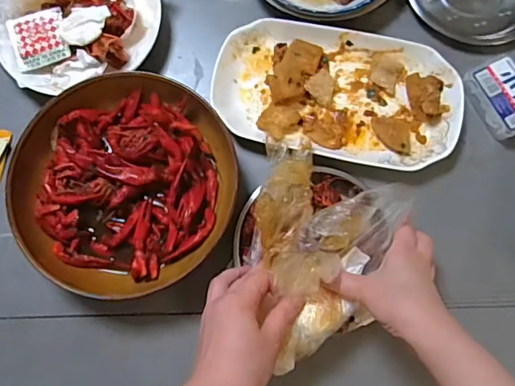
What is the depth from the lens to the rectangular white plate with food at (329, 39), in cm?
56.6
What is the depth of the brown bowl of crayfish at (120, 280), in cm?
52.9
